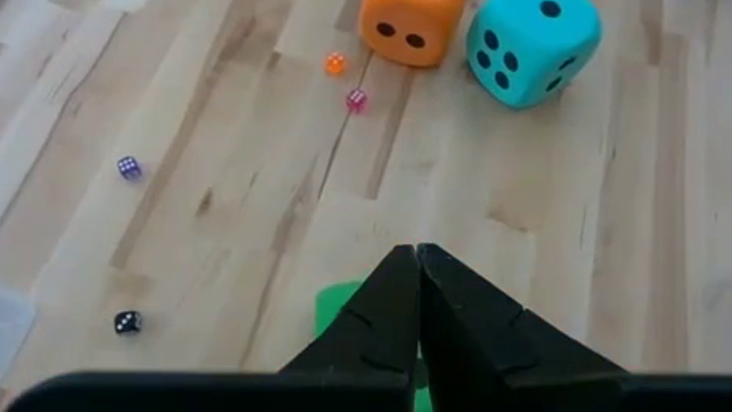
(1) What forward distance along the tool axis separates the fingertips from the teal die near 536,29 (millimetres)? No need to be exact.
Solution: 318 millimeters
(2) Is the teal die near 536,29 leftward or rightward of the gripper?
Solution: right
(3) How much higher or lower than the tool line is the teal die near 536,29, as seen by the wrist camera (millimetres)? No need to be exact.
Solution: up: 23 millimeters
